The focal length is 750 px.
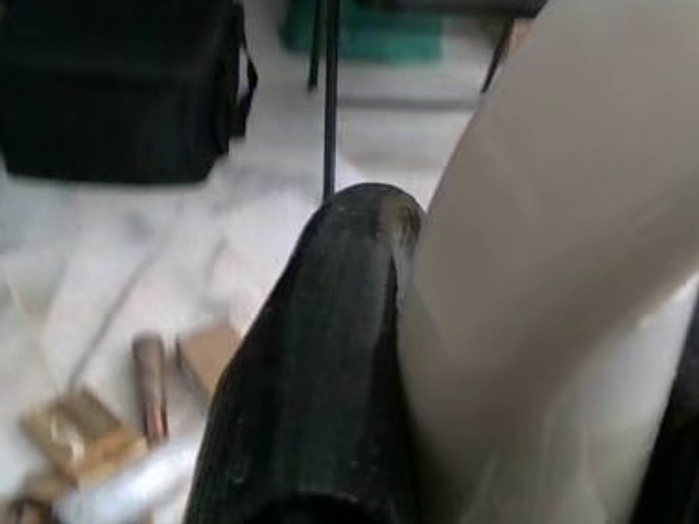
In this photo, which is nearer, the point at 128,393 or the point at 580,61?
the point at 580,61

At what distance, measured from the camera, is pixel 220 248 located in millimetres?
1192

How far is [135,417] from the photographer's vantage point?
37.32 inches

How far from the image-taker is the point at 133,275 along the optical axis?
112.8cm

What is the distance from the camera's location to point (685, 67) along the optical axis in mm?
62

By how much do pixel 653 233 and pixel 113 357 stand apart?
101.7 cm

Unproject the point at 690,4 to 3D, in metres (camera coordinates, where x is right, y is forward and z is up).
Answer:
(0.029, 0.061, 0.022)

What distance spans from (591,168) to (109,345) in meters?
1.027

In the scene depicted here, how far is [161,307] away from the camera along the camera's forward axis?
3.572 feet

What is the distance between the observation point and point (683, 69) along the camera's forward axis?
2.44 inches

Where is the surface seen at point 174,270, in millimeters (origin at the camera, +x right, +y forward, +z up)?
(-261, 1147, -12)

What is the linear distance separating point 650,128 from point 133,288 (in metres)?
1.099

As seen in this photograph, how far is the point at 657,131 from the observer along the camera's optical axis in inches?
2.52

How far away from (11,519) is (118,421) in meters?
0.147

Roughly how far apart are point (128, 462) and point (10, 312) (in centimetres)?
32.2

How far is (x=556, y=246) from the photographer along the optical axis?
70 mm

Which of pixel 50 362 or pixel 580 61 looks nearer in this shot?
pixel 580 61

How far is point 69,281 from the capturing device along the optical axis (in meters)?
1.107

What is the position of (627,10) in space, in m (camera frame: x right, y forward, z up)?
(0.025, 0.065, 0.023)
